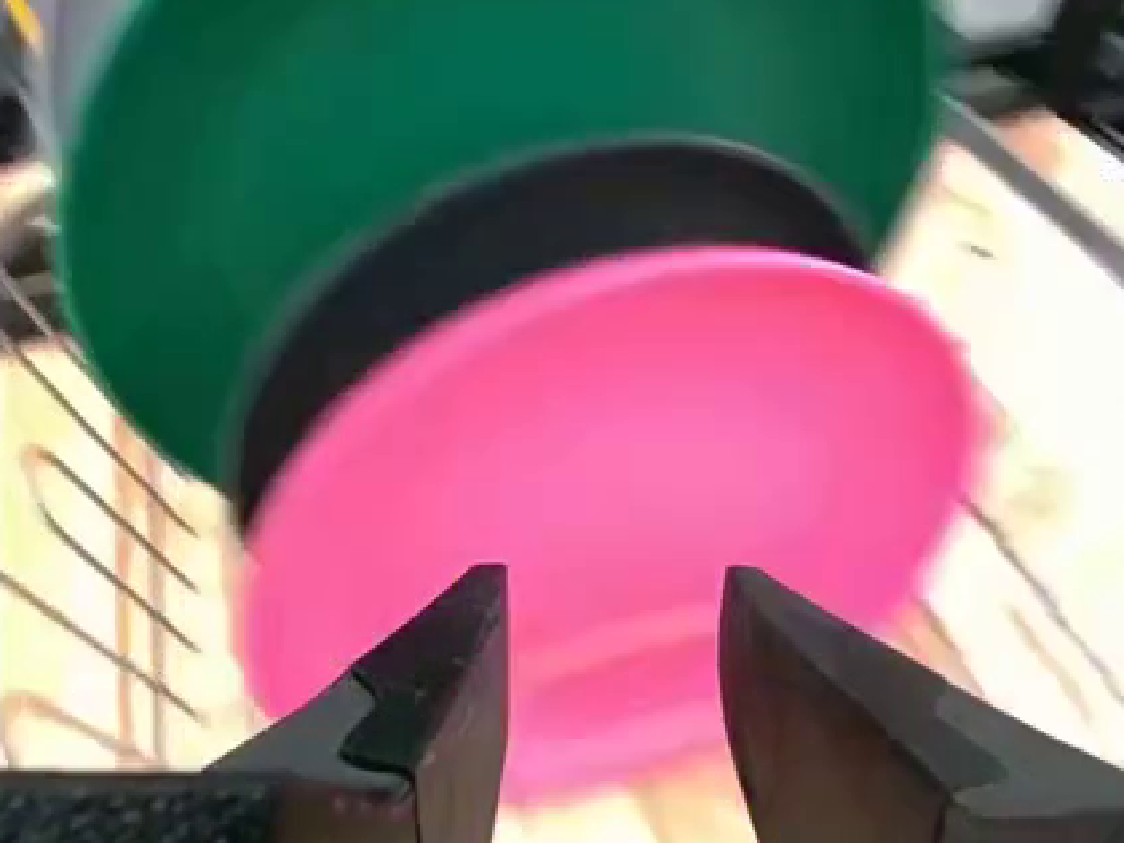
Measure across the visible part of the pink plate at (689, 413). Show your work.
Actual size ≈ 18.9 cm
Opposite edges: (245, 653), (970, 384)
Size in the image = sqrt((970 - 245)^2 + (653 - 384)^2) = 773 px
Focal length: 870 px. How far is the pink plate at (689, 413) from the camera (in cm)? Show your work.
Depth = focal length * actual size / size in the image = 870 * 18.9 / 773 = 21.3 cm
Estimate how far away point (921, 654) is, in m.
0.316
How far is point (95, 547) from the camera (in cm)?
36.7
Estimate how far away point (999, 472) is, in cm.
36.9
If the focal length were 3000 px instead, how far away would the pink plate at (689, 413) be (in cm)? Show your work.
Depth = focal length * actual size / size in the image = 3000 * 18.9 / 773 = 73.4 cm
